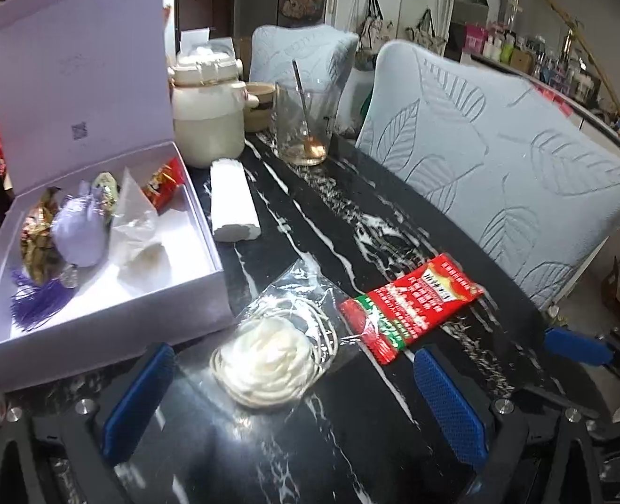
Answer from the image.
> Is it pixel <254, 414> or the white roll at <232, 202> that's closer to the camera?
pixel <254, 414>
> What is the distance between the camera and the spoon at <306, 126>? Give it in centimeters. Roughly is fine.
35 centimeters
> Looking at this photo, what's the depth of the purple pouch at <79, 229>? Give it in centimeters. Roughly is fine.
18 centimeters
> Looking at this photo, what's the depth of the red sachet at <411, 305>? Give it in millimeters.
220 millimeters
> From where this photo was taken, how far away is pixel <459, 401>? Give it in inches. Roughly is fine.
3 inches
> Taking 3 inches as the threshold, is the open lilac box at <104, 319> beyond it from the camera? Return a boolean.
true
